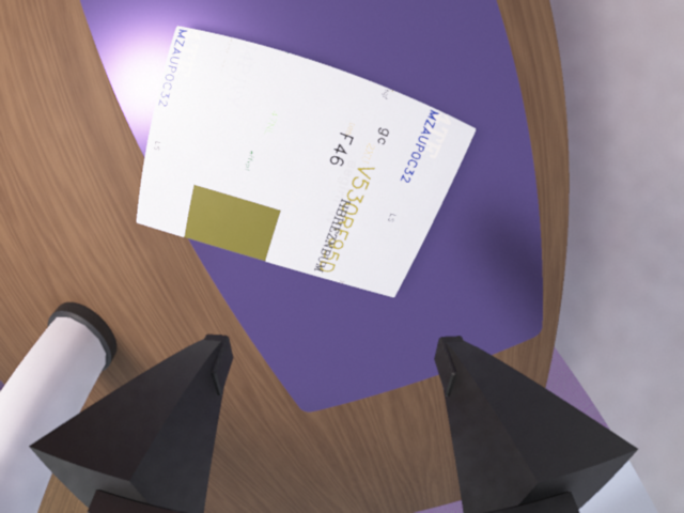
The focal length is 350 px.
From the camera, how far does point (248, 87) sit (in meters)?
0.22

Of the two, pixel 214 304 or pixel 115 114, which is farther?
pixel 214 304

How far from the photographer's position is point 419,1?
0.674 ft

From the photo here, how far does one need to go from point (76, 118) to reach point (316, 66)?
20.7 centimetres

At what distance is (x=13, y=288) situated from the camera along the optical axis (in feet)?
0.96

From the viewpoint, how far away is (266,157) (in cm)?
24.1

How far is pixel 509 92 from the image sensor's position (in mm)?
240

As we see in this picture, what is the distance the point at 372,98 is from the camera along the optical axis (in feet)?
0.74

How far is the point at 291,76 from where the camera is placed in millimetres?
215

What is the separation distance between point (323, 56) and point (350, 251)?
0.498 ft

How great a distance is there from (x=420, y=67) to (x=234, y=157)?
0.15 metres

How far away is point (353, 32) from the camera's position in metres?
0.22

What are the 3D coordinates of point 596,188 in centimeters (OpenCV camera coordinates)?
(49.7, -13.2, 55.4)

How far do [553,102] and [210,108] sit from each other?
27.5cm

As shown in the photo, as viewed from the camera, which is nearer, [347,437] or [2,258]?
[2,258]

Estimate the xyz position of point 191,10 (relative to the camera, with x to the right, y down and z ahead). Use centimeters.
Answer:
(-10.9, -17.9, 19.6)

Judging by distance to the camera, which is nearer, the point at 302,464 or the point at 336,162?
the point at 336,162

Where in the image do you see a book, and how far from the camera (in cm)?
(295, 161), 24.4 cm
